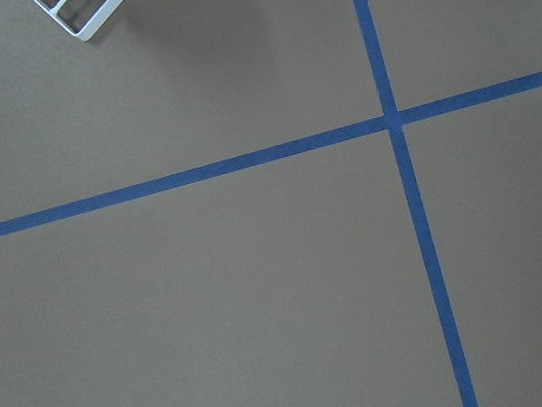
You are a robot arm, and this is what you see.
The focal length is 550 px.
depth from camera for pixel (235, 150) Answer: 395 millimeters
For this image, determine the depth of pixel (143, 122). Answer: 407 millimeters
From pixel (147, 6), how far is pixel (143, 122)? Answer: 85 millimeters
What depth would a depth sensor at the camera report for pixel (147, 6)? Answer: 404 millimeters
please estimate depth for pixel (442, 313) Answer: 371 millimeters
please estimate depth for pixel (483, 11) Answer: 362 millimeters
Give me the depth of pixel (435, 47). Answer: 368 millimeters
